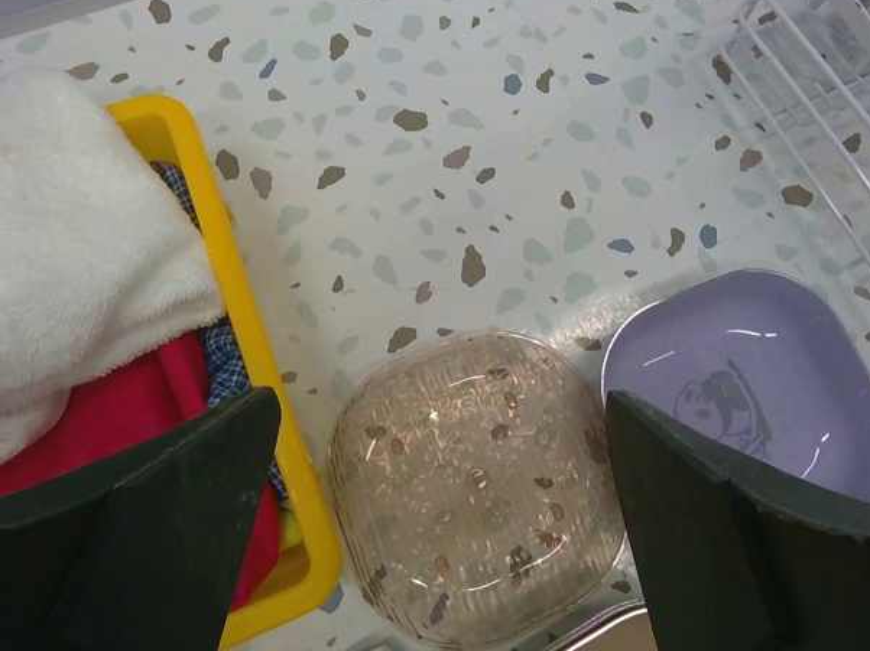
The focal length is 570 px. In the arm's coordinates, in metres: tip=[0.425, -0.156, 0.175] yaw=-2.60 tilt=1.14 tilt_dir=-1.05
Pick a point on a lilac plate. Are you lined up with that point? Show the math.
Lilac plate: pixel (743, 355)
Going straight down, the gripper lands at: (434, 443)
Offset right in the picture: about 0.178 m
Offset up in the picture: about 0.050 m
Picture right, in the arm's axes = (cos(yaw), sin(yaw)) = (cos(-2.60), sin(-2.60)) = (-0.857, -0.516)
Picture up, in the arm's axes = (-sin(yaw), cos(yaw)) = (0.516, -0.857)
Move = offset right * picture right + offset up * picture up = 0.178 * (-0.857, -0.516) + 0.050 * (0.516, -0.857) = (-0.127, -0.135) m
Goal = tip + move = (0.425, -0.156) + (-0.127, -0.135) = (0.298, -0.291) m
Length of the move = sqrt((-0.127)^2 + (-0.135)^2) = 0.185 m
Lined up (within 0.02 m)? 0.185 >= 0.02, so no
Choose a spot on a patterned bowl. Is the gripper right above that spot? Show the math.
Patterned bowl: pixel (477, 505)
Going straight down, the gripper lands at: (434, 443)
Offset right in the picture: about 0.024 m
Offset up in the picture: about -0.032 m
Picture right, in the arm's axes = (cos(yaw), sin(yaw)) = (cos(-2.60), sin(-2.60)) = (-0.857, -0.516)
Picture up, in the arm's axes = (-sin(yaw), cos(yaw)) = (0.516, -0.857)
Move = offset right * picture right + offset up * picture up = 0.024 * (-0.857, -0.516) + (-0.032) * (0.516, -0.857) = (-0.037, 0.015) m
Goal = tip + move = (0.425, -0.156) + (-0.037, 0.015) = (0.388, -0.141) m
Length of the move = sqrt((-0.037)^2 + 0.015^2) = 0.040 m
Lined up (within 0.02 m)? 0.040 >= 0.02, so no
